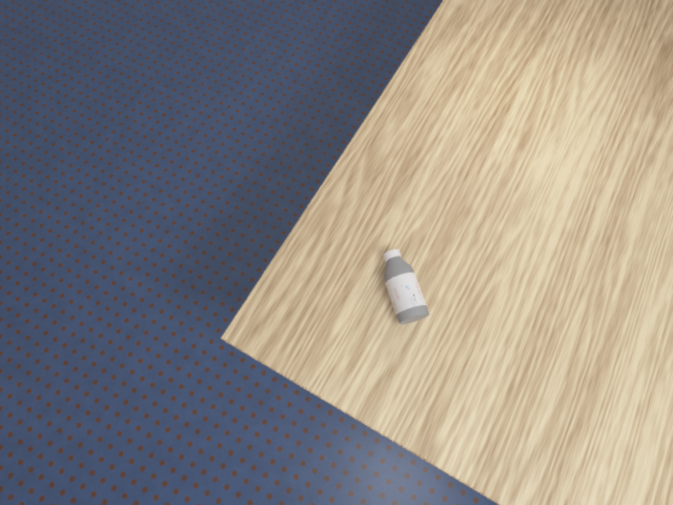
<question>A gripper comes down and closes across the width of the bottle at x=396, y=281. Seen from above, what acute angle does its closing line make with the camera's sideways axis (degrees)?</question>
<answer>17°.</answer>
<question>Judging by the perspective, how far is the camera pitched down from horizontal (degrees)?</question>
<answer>69°.</answer>
